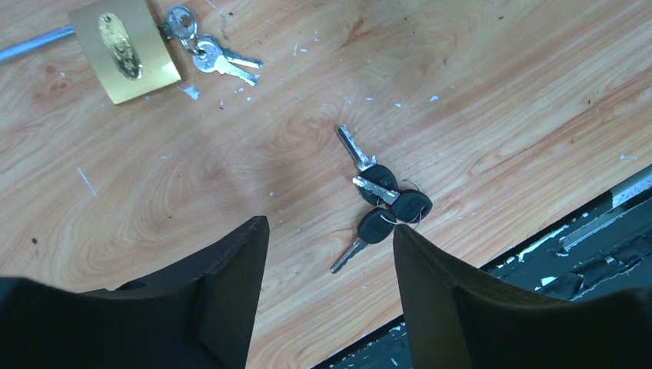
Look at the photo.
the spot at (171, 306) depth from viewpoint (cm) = 6
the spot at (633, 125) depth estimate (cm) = 26
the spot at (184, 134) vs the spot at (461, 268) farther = spot at (184, 134)
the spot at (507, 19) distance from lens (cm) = 23
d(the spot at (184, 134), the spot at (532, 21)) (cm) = 25
